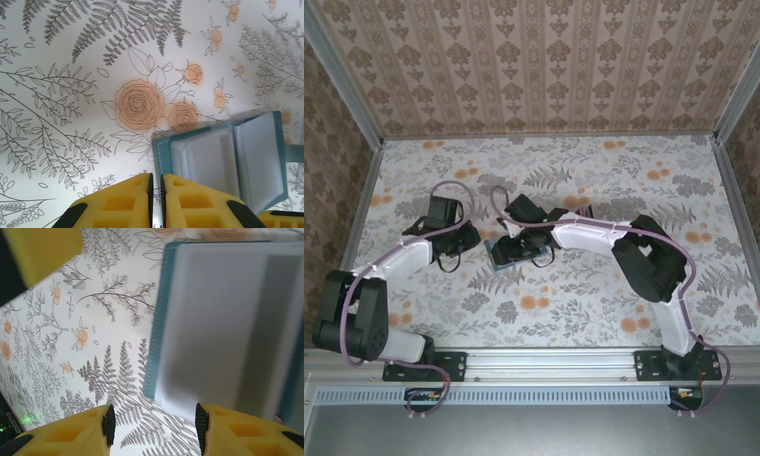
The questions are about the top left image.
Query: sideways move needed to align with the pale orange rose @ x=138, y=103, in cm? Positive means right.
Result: -1.4
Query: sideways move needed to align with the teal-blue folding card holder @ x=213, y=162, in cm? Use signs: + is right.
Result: 4.9
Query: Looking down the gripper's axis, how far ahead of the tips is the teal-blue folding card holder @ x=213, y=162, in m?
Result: 0.054
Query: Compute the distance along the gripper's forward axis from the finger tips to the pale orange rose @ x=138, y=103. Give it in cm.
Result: 6.3
